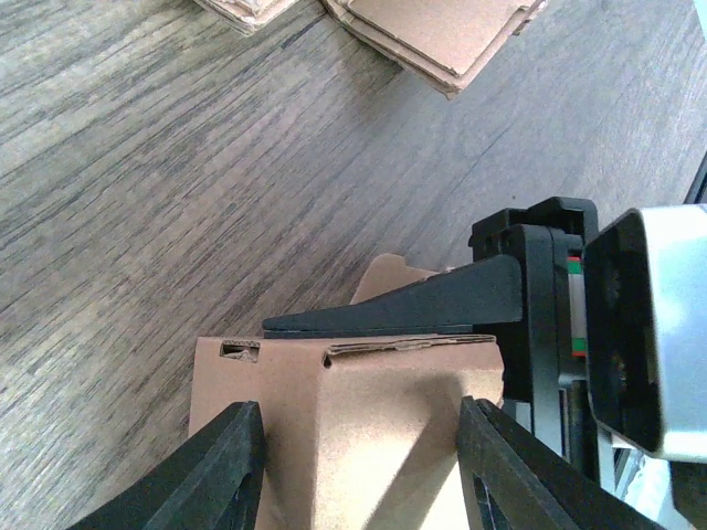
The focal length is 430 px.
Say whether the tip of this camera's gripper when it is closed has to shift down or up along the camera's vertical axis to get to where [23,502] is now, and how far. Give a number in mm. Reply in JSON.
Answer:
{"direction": "down", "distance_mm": 34}

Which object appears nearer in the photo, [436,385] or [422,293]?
[436,385]

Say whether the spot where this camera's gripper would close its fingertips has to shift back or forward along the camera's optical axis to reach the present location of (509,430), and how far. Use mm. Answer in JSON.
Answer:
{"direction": "back", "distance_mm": 19}

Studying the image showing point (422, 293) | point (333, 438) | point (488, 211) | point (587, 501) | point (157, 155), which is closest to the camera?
point (587, 501)

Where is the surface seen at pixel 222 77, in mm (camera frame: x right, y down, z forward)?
(-51, -72, 161)

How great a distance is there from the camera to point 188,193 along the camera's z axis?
15.4 cm

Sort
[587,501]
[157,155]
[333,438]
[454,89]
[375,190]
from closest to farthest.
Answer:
[587,501] < [333,438] < [157,155] < [454,89] < [375,190]

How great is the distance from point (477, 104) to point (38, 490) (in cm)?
25.3

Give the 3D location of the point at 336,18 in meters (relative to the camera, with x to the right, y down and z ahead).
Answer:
(-0.009, -0.108, 0.185)

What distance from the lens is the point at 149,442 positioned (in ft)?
0.478

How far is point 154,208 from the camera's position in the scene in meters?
0.148

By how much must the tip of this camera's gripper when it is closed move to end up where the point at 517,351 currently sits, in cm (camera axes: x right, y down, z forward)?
(4.6, -1.0, 3.2)

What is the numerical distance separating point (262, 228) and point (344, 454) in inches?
4.18

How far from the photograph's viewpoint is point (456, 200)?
230 millimetres

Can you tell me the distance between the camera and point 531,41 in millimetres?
269

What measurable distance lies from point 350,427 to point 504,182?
206mm

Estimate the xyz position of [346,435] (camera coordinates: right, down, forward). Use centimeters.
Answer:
(-0.2, 3.2, 8.4)

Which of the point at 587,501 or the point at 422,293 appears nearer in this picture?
the point at 587,501

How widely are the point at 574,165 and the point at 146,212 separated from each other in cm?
27.2

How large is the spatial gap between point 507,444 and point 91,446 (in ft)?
0.429

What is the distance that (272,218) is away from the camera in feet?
0.563

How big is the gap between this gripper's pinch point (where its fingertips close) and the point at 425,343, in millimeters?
23

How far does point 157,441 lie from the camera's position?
14.7 cm

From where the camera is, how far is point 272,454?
9.6 centimetres

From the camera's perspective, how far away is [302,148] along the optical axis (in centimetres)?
17.9

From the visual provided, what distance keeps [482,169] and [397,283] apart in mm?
88

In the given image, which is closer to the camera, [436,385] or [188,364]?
[436,385]
